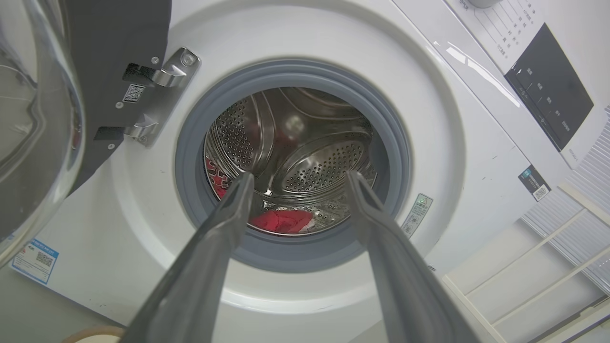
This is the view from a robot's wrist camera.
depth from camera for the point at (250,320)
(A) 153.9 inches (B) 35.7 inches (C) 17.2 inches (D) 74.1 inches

(C)

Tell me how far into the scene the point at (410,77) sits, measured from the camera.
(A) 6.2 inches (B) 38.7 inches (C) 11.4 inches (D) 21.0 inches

(C)

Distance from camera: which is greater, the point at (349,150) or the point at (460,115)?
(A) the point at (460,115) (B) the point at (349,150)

(B)

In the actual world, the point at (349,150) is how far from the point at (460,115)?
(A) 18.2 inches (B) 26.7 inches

(A)

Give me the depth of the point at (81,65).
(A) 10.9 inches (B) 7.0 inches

(B)

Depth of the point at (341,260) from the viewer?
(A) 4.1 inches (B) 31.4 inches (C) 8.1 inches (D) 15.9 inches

(D)

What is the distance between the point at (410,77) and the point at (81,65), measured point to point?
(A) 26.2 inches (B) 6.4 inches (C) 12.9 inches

(C)

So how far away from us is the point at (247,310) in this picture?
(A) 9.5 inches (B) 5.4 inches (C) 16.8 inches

(C)

